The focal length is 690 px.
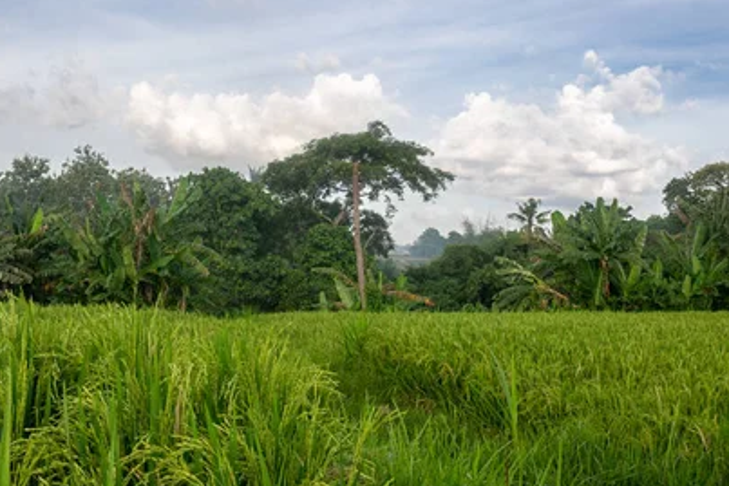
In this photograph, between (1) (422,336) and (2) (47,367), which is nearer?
(2) (47,367)

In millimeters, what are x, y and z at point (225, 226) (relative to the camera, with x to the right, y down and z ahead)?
(-5090, -592, 24733)

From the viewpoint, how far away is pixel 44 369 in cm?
227

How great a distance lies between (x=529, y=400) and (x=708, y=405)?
2.84 feet

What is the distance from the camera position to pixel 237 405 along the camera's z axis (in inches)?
83.7

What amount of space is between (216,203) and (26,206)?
1339 centimetres

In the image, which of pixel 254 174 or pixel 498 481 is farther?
pixel 254 174

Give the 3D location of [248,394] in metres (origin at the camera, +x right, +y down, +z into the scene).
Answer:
(-0.35, 0.46, 2.10)

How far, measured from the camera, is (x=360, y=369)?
18.2ft

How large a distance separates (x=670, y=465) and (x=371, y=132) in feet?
97.9

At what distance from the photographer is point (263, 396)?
2179 millimetres

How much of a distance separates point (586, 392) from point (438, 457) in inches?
66.9

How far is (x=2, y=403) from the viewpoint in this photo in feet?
6.17

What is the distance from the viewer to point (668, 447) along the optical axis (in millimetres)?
3273

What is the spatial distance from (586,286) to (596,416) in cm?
887

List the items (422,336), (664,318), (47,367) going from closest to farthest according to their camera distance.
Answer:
(47,367) → (422,336) → (664,318)

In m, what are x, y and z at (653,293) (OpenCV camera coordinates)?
(4.69, 0.80, 11.79)

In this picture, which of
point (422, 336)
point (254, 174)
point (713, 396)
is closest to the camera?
point (713, 396)

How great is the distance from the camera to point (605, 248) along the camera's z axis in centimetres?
1188

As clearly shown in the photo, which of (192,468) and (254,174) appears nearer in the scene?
(192,468)

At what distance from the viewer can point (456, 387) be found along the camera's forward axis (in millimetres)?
4579

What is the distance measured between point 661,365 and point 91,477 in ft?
13.4

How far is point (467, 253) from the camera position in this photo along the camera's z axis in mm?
27315
